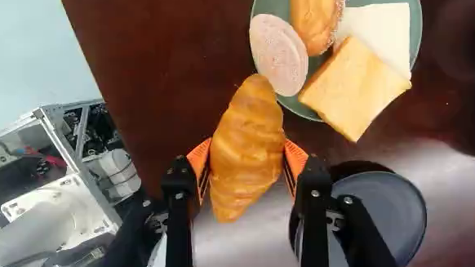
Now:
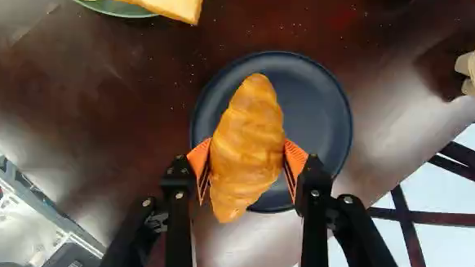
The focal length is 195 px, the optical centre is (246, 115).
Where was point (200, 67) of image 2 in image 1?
[329, 163]
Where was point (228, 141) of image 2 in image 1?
moved
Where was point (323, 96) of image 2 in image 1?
[409, 214]
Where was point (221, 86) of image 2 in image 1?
[342, 186]
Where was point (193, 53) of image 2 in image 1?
[329, 151]
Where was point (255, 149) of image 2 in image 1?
moved
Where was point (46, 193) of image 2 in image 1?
hidden
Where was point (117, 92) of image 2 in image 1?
hidden
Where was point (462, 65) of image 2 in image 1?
out of view
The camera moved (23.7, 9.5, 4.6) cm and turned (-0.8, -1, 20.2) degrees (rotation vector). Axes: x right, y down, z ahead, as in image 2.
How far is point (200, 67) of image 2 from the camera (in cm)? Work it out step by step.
Match in image 1: (329, 163)
Lens distortion: small
Without the rotation = (329, 163) rotated by (0.8, 1, -20.2) degrees = (344, 128)
Parallax in x = 344 - 200 = 144 px
Pixels from centre = 344 - 246 = 98 px
Depth = (focal length · move right - pixels from centre · move ahead) / parallax = (195 · 23.7 - 98 · 4.6) / 144 = (4621.5 - 450.8) / 144 = 4170.7 / 144 = 29.0 cm
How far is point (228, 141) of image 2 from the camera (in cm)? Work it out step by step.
Match in image 1: it moved, so can't triangulate
Depth ≈ 15.7 cm
